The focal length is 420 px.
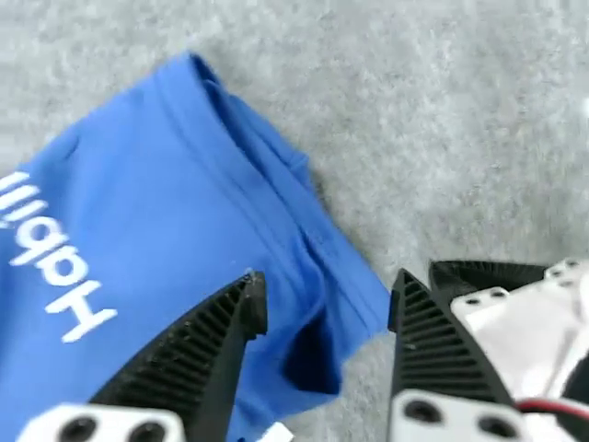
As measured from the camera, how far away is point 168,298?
196 mm

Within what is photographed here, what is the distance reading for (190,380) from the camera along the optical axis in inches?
3.42

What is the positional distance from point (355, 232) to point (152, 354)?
0.493 ft

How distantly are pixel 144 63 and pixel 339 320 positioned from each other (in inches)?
6.32

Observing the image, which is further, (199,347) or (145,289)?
(145,289)

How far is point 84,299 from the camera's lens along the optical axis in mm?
191

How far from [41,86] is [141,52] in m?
0.049

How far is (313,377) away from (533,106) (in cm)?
20.4

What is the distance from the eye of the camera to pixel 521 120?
25.1 cm

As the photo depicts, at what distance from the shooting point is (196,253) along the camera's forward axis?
0.654 feet

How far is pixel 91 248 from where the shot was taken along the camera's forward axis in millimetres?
194

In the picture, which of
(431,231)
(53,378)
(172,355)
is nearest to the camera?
(172,355)

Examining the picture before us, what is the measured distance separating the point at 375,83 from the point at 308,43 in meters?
0.043

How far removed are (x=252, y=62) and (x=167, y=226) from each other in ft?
0.317

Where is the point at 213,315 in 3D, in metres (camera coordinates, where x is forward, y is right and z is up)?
(0.110, -0.018, -0.026)

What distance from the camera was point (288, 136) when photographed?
222 millimetres

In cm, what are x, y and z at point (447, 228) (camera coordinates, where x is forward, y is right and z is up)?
(23.7, 9.3, -0.8)

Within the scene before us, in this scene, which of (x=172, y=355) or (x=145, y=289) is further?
(x=145, y=289)

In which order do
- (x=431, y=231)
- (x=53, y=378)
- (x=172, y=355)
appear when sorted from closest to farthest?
1. (x=172, y=355)
2. (x=53, y=378)
3. (x=431, y=231)

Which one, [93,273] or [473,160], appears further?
[473,160]

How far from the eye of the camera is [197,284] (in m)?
0.198

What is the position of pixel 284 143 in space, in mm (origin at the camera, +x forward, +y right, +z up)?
(212, 1, 37)

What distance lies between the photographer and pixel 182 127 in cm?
20.0
